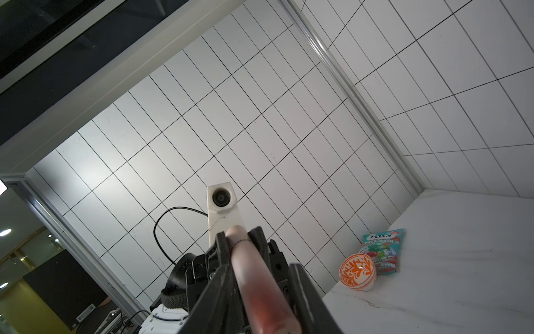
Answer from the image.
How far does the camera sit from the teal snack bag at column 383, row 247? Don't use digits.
six hundred seven millimetres
